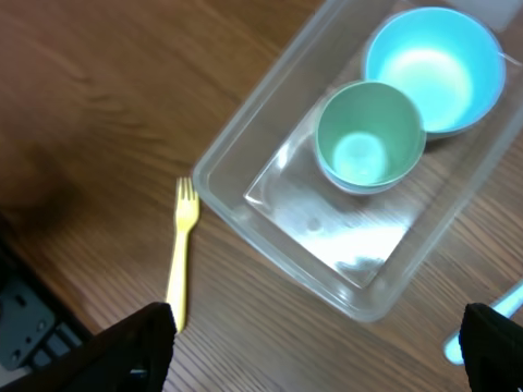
Which side of the frame should the arm head for if it wants to avoid the container at [350, 243]: left or right?
1) left 2) right
=> 1
If air were blown at the blue bowl at [435, 56] from the outside inward toward the photo's middle, which way would the blue bowl at [435, 56] be pushed, right or left?
1) right 2) left
=> 2
